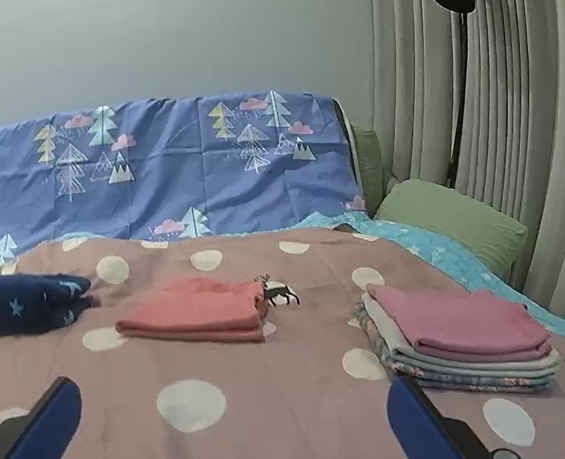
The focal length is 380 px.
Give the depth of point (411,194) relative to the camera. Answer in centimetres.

Around 123.8 centimetres.

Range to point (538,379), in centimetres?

Around 35.1 centimetres.

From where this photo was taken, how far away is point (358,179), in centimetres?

Around 136.3 centimetres.

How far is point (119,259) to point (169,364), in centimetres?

Around 41.6 centimetres.

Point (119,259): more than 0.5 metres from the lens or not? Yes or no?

Yes.

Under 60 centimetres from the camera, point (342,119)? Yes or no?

No.

